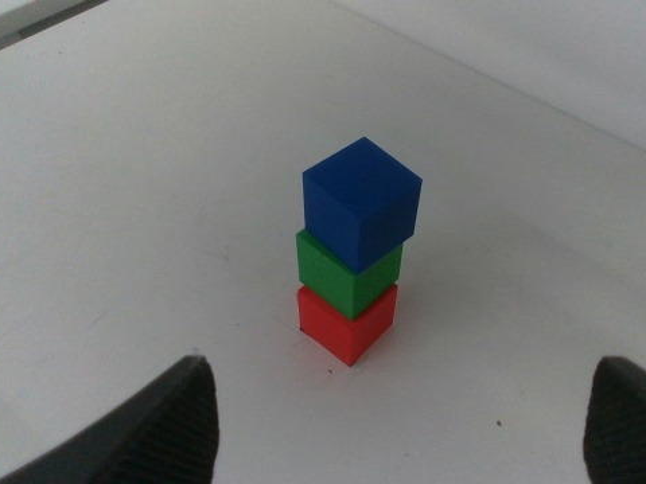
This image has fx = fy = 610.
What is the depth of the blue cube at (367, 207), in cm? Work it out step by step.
True size ≈ 6.9 cm
Edge pixels: (321, 161), (402, 242)
Size in the image = √((402 − 321)² + (242 − 161)²) = 115 px
Depth = focal length × true size ÷ size in the image = 610 × 6.9 ÷ 115 = 36.6 cm
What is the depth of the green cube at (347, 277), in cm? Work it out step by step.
True size ≈ 6.1 cm
Edge pixels: (299, 270), (391, 284)
Size in the image = √((391 − 299)² + (284 − 270)²) = 93 px
Depth = focal length × true size ÷ size in the image = 610 × 6.1 ÷ 93 = 40.0 cm
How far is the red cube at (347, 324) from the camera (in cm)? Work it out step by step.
True size ≈ 6.6 cm
Edge pixels: (300, 326), (390, 324)
Size in the image = √((390 − 300)² + (326 − 324)²) = 90 px
Depth = focal length × true size ÷ size in the image = 610 × 6.6 ÷ 90 = 44.7 cm
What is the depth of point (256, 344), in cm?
44.4
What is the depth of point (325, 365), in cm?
43.7
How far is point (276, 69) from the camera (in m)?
0.64
